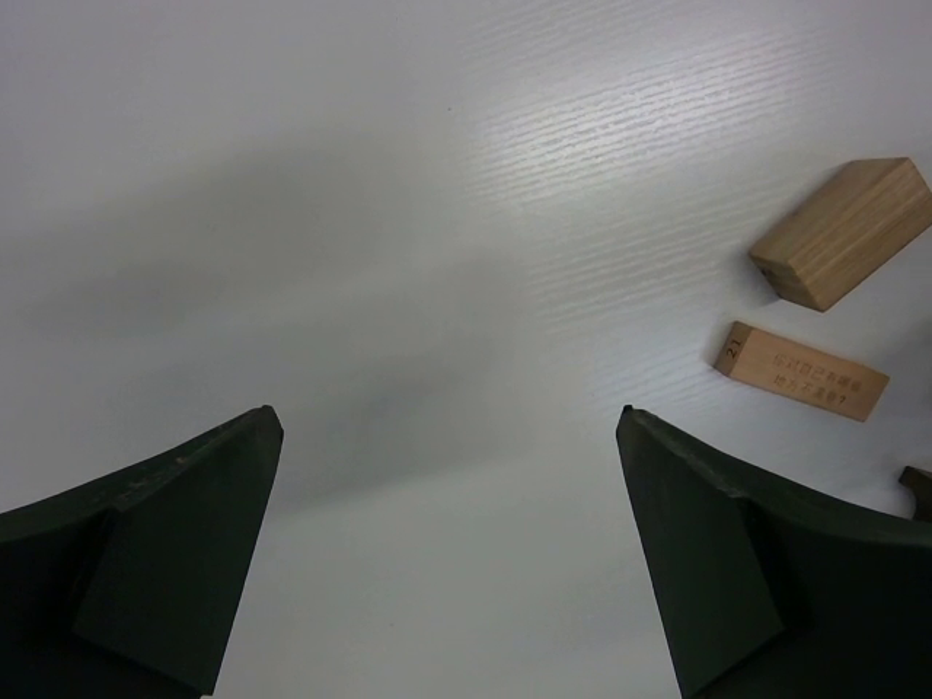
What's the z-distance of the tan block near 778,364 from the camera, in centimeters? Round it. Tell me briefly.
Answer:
Looking through the camera, the tan block near 778,364 is about 25cm away.
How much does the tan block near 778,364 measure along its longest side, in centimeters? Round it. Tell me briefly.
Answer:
The actual length of the tan block near 778,364 is close to 8cm.
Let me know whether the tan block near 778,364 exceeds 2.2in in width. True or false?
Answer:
False.
